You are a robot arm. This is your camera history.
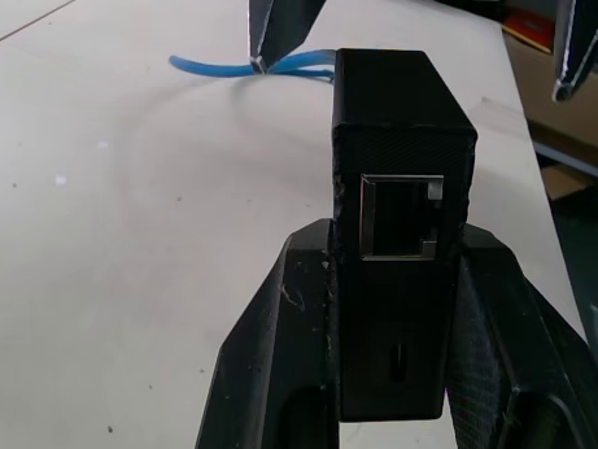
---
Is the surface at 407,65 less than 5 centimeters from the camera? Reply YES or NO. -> NO
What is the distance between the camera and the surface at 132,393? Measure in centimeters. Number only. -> 20
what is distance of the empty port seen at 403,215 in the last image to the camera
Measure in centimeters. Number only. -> 8
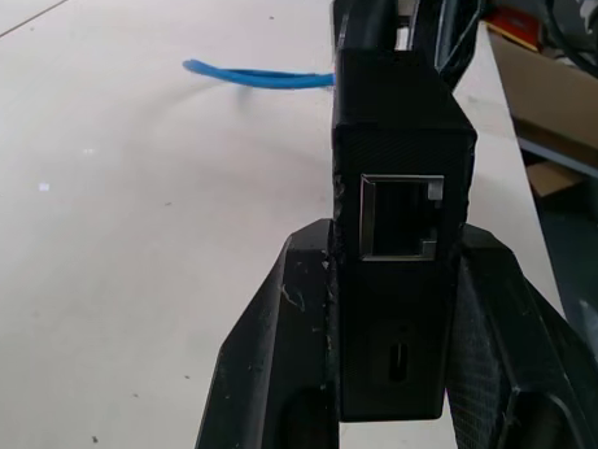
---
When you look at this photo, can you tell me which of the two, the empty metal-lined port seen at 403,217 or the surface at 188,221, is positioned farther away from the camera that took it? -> surface at 188,221
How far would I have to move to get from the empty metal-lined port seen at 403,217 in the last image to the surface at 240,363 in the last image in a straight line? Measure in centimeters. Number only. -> 3
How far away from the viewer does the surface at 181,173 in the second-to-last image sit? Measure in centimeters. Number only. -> 29
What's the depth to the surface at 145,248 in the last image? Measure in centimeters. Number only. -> 25
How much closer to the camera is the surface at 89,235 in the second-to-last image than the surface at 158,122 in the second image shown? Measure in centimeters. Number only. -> 8
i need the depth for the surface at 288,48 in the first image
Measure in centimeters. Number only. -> 13
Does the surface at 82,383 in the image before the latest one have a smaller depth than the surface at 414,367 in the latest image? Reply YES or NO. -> NO
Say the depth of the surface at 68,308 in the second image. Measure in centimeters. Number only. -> 22
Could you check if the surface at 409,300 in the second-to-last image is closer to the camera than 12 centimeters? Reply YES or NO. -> YES
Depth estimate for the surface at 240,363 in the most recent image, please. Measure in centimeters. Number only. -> 7
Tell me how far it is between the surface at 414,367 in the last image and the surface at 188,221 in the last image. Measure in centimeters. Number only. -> 20
